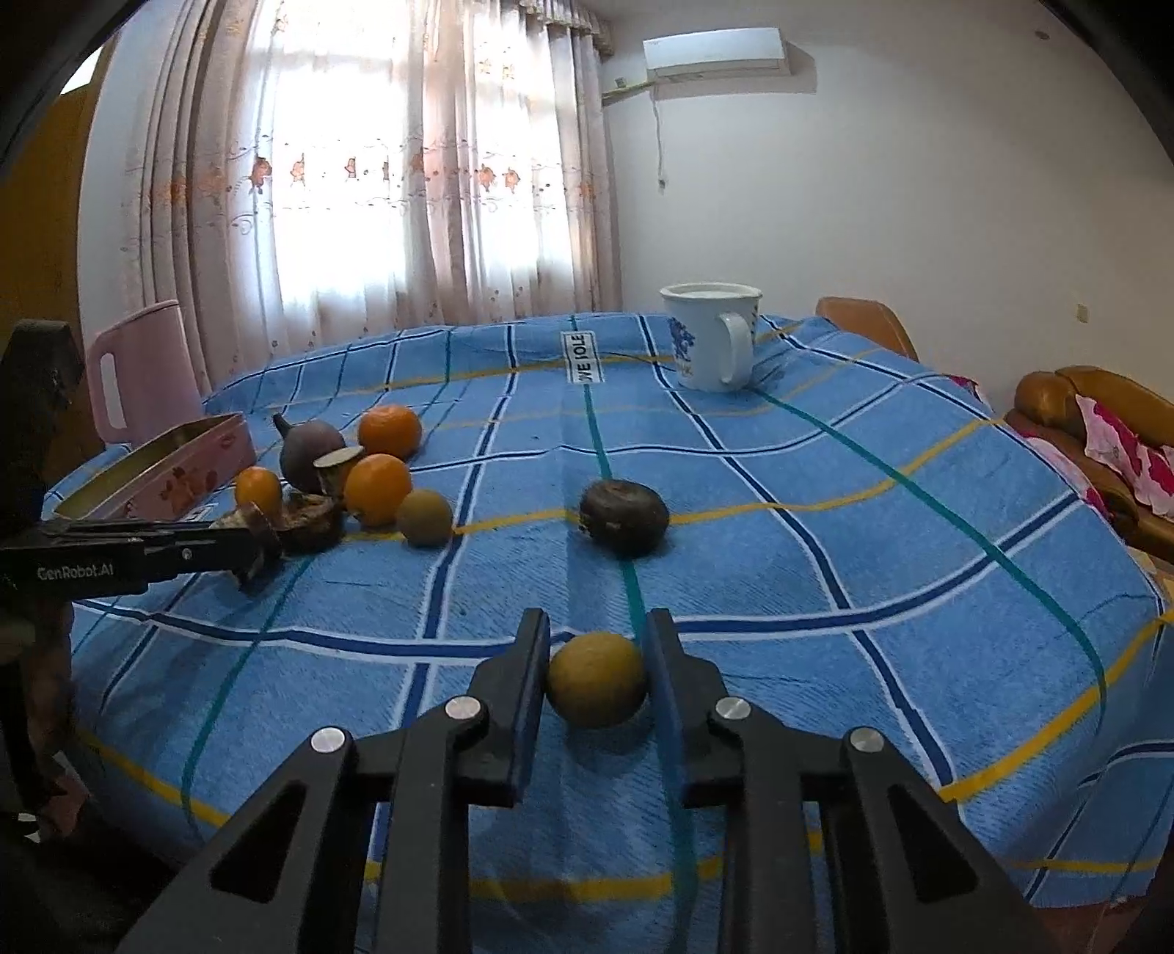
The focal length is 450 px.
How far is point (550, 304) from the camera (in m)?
2.081
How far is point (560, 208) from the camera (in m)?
1.920
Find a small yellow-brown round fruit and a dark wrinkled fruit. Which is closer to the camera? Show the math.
Small yellow-brown round fruit: at (596, 678), depth: about 9.9 cm
Dark wrinkled fruit: at (624, 515), depth: about 18.0 cm
Comparison: 9.9 < 18.0
Closer to the camera: small yellow-brown round fruit
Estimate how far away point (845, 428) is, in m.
0.259
